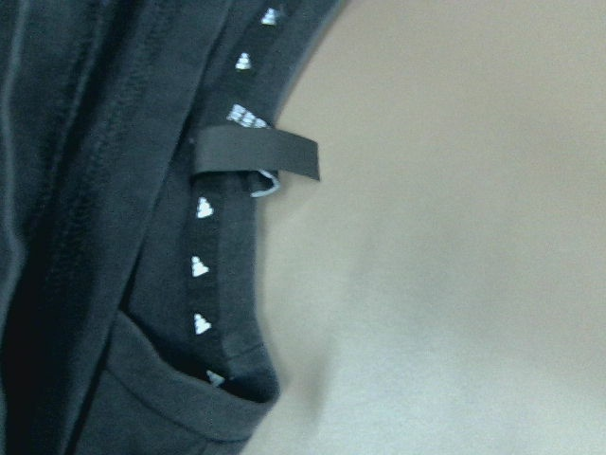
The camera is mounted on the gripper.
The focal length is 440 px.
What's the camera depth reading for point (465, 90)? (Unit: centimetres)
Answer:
21.1 cm
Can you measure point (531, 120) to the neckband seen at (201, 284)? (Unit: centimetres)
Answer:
18.6 cm
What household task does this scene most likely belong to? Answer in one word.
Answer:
Laundry
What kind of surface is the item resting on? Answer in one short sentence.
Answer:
It is resting on a plain, light beige surface.
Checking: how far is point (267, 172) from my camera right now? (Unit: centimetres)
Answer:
16.6 cm
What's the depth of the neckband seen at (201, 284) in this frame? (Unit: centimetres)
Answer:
15.9 cm
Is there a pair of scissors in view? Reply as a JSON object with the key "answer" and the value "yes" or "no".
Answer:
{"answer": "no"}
